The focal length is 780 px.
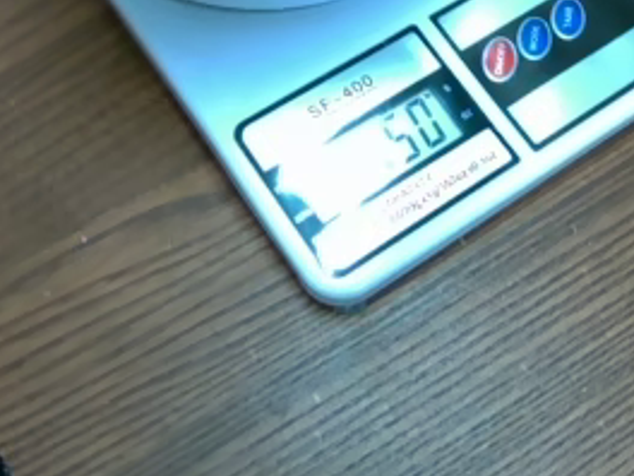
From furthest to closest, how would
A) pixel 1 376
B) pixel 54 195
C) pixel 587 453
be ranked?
pixel 54 195
pixel 1 376
pixel 587 453

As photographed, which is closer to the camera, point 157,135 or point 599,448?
point 599,448

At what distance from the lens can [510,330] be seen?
22.7 cm

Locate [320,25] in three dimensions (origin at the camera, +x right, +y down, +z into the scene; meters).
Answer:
(0.002, -0.067, 0.245)

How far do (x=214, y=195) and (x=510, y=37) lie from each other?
0.11 metres

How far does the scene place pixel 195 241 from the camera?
245mm

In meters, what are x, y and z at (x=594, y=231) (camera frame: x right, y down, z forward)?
(0.087, -0.002, 0.237)

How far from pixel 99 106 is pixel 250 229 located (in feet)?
0.23

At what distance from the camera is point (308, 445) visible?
0.22 meters

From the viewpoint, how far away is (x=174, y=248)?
0.24m

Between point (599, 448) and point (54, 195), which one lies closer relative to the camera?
point (599, 448)

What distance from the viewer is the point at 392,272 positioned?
0.22 metres

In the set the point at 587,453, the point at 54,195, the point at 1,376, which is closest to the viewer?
the point at 587,453

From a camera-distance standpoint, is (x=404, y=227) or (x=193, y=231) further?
(x=193, y=231)

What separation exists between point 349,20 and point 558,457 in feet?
0.48

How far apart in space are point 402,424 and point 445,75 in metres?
0.11

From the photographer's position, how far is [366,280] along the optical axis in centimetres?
22.1

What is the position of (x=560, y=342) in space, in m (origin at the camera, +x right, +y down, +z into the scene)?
(0.072, 0.031, 0.224)

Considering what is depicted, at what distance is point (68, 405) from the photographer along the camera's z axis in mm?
229

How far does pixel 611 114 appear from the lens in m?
0.24

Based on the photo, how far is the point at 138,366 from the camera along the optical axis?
0.760 ft

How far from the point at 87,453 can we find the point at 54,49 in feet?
0.45
